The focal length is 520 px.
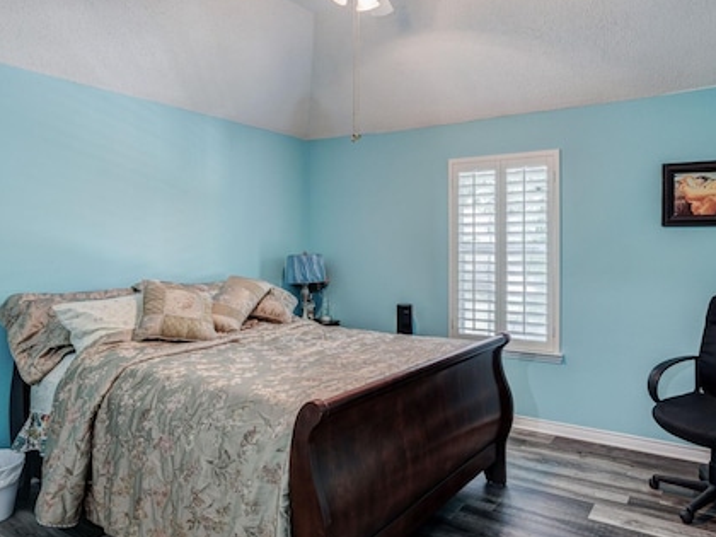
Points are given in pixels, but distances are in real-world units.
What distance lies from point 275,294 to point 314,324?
39 cm

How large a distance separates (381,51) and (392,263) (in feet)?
5.89

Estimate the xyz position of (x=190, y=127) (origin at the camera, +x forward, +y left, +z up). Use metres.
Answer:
(4.25, 1.30, 1.12)

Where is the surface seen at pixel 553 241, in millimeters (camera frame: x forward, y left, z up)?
(3793, -1480, 207)

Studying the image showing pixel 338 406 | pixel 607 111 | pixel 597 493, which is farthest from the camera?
pixel 607 111

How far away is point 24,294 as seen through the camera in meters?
3.29

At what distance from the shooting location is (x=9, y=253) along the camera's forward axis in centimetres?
332

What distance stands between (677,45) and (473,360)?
2323 millimetres

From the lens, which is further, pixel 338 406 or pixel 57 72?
pixel 57 72

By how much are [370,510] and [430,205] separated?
9.33 ft

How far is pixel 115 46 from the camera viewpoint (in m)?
3.44

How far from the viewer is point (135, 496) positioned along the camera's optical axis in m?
2.45

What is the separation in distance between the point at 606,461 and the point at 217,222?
3.45 m

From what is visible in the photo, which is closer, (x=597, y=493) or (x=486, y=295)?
(x=597, y=493)

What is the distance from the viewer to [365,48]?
3.98m

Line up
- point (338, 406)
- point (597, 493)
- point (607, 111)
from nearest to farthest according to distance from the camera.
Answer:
point (338, 406) < point (597, 493) < point (607, 111)

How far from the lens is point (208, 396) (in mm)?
2280

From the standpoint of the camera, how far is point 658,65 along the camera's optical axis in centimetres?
313

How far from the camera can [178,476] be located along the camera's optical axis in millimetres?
2258

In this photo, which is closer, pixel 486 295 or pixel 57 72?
pixel 57 72

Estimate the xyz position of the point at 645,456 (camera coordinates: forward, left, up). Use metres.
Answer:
(3.41, -1.96, -1.27)

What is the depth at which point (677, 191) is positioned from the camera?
3262 mm

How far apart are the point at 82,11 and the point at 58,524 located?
271 cm
